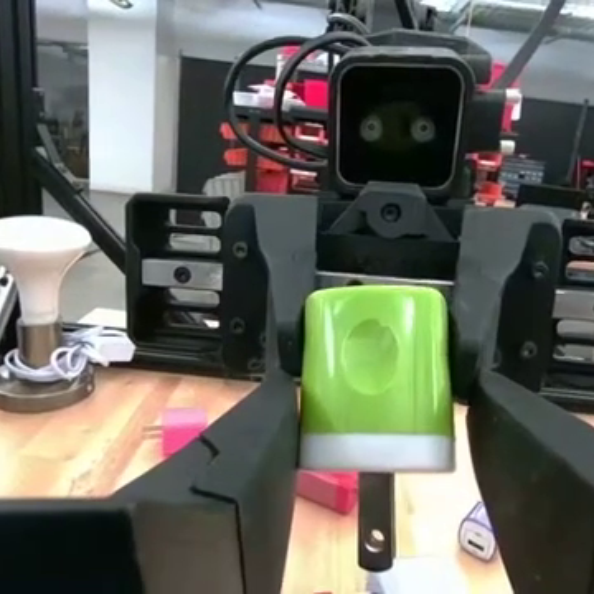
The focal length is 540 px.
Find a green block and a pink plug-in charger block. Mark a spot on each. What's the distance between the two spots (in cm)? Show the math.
Green block: pixel (377, 381), depth ≈ 9.8 cm
Pink plug-in charger block: pixel (185, 421), depth ≈ 46.4 cm
Difference across the image ≈ 16.2 cm
Depth difference = 46.4 - 9.8 = 36.6 cm
Straight-line distance = √(difference across the image² + depth difference²) = √(16.2² + 36.6²) = 40.0 cm
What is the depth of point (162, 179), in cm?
499.1
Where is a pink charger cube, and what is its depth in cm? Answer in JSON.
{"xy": [329, 489], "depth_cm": 41.6}
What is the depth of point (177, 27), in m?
4.499
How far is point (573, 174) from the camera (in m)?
4.766
